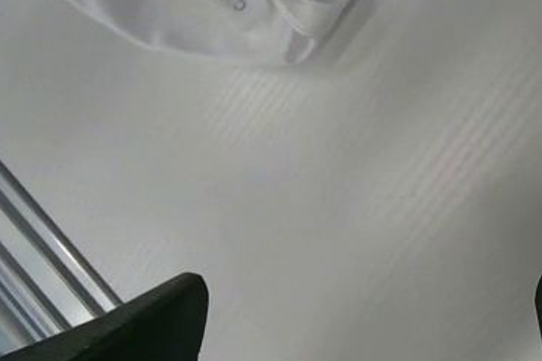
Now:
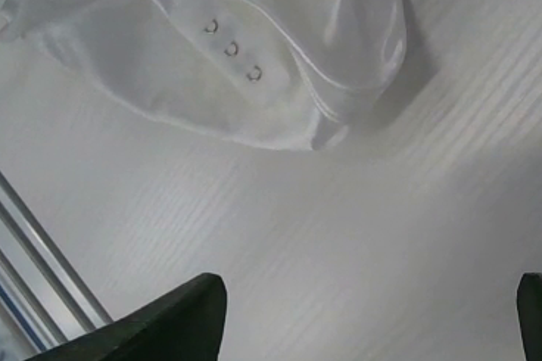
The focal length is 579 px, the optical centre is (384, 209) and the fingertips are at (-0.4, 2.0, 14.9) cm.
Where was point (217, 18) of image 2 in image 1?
out of view
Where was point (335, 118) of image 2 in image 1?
[303, 31]
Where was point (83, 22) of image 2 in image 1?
out of view
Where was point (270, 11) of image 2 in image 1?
out of view
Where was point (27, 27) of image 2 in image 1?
out of view
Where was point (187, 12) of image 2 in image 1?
out of view
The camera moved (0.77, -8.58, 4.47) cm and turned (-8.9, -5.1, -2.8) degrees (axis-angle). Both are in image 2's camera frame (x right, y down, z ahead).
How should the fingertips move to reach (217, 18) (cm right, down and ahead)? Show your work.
Match in image 1: out of view, so can't triangulate
Estimated depth ~ 19.9 cm
Right of the camera = (x - centre x) * depth / focal length = (217 - 384) * 19.9 / 579 = -5.7 cm
Down from the camera = (y - centre y) * depth / focal length = (18 - 209) * 19.9 / 579 = -6.6 cm
Offset = (right, down, depth) - fingertips = (-5.7, -6.6, 19.9) - (-0.4, 2.0, 14.9) = (-5.3, -8.6, 5.0) cm
Between the fingers? no
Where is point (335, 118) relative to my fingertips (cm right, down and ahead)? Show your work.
Match in image 1: (303, 31)
Lens distortion: small
Corrected for the turn = (303, 31) rotated by (8.9, 5.1, 2.8) degrees = (363, -74)
Disparity in y = -74 - 118 = -192 px
Pixels from centre = -74 - 209 = -283 px
Depth = (focal length * move down - pixels from centre * move ahead) / disparity = (579 * (-8.58) - (-283) * 4.47) / (-192) = (-4967.82 - (-1265.01)) / (-192) = -3702.81 / (-192) = 19.3 cm
Right of the camera = (x - centre x) * depth / focal length = (335 - 384) * 19.3 / 579 = -1.6 cm
Down from the camera = (y - centre y) * depth / focal length = (118 - 209) * 19.3 / 579 = -3.0 cm
Offset = (right, down, depth) - fingertips = (-1.6, -3.0, 19.3) - (-0.4, 2.0, 14.9) = (-1.2, -5.0, 4.4) cm
Between the fingers? no
